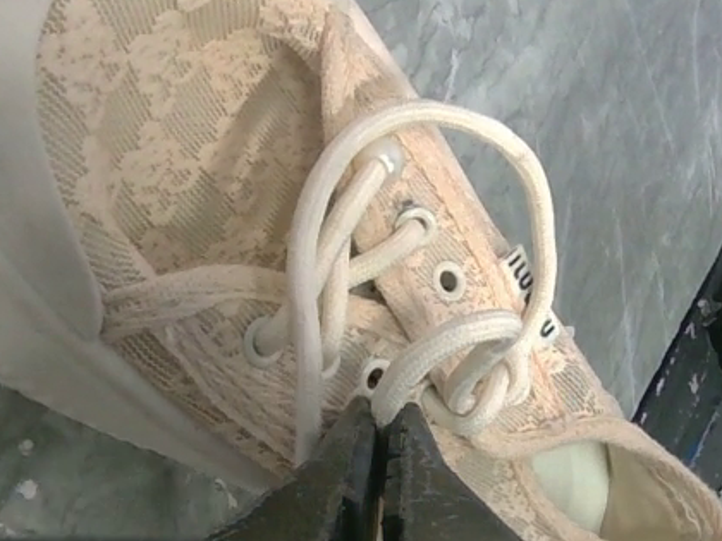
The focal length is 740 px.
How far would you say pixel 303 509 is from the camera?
0.292 feet

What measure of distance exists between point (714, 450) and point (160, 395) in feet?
1.205

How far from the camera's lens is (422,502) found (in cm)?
9.1

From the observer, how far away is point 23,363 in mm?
118

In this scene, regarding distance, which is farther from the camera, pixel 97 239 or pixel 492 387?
pixel 492 387

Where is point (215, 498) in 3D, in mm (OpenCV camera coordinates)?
(-35, 56, 181)

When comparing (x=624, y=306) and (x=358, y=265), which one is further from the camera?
(x=624, y=306)

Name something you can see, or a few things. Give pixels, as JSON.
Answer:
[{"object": "laces", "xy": [332, 253]}]

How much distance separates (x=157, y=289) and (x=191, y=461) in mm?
38

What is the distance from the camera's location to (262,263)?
0.475ft

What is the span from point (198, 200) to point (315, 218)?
0.070 feet

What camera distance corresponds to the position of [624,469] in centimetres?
18.9

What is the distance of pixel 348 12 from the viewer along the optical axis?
0.143 metres

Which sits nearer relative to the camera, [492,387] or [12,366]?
[12,366]

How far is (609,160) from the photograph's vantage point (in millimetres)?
302

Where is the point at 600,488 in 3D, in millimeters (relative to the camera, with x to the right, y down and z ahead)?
(64, 58, 191)

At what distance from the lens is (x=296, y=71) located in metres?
0.143

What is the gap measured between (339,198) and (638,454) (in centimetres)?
10.6
